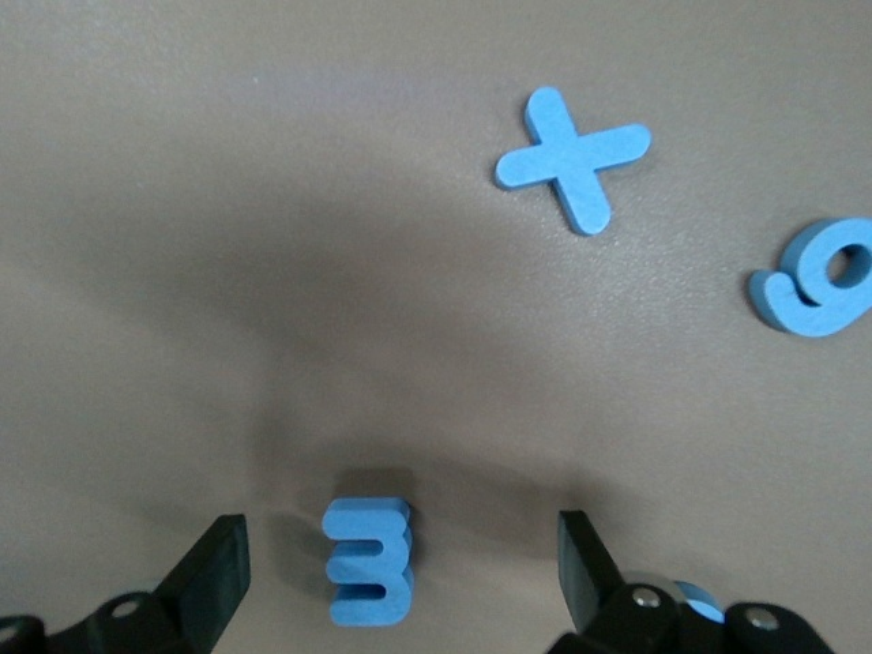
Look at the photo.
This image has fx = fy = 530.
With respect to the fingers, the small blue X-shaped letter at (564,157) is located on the right.
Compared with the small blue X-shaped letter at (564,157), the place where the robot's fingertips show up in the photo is lower.
